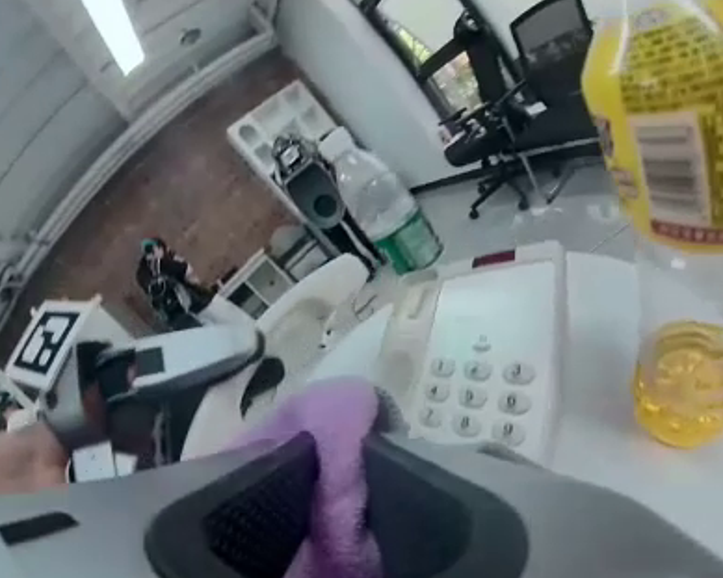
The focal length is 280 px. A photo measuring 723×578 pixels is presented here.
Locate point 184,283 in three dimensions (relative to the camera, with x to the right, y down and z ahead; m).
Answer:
(-1.569, -0.059, 2.220)

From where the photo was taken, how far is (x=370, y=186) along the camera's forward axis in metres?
0.277

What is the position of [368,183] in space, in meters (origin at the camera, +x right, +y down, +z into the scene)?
(0.008, -0.108, 0.276)

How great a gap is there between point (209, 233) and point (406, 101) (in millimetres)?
2516

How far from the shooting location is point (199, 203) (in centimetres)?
282.9

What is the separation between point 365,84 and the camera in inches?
98.87

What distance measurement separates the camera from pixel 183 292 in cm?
216.8

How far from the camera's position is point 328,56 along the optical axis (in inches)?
97.93

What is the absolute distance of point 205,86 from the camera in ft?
7.970

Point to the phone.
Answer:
(495,359)

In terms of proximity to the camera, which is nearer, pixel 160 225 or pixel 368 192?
pixel 368 192

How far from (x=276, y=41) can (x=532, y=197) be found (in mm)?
3308

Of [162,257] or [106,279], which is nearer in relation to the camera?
[162,257]

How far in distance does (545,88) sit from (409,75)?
1.587 metres

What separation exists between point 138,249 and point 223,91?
2100 mm

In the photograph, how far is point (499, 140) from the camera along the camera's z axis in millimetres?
1487

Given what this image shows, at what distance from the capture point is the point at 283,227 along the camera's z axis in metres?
3.181

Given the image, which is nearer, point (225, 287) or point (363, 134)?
point (225, 287)
